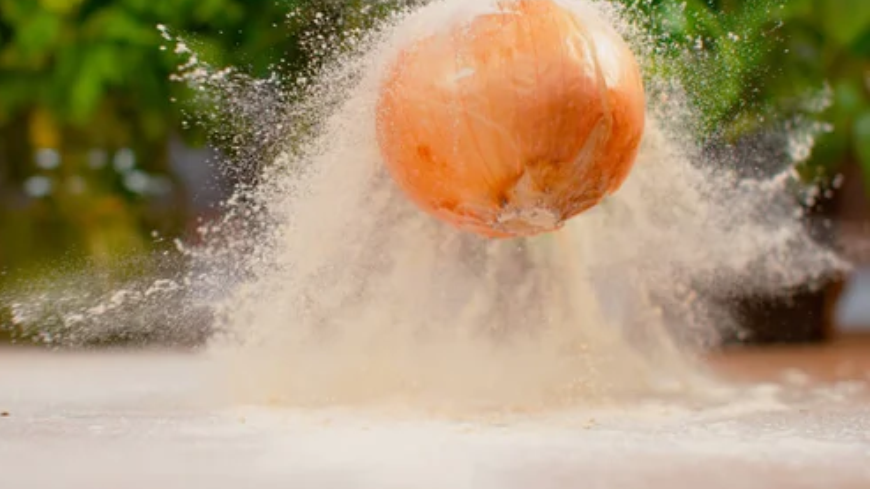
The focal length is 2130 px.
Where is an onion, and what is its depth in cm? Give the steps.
Pixel: (510, 112)
Opposite edges: (390, 172), (630, 52)
Size in the image = sqrt((630 - 390)**2 + (172 - 52)**2) = 268 px
Actual size ~ 8.2 cm
Distance = focal length * actual size / size in the image = 2130 * 8.2 / 268 = 65.2 cm
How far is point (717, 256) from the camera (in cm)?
80.5
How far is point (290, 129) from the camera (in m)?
0.711
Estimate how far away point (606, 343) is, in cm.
73.7
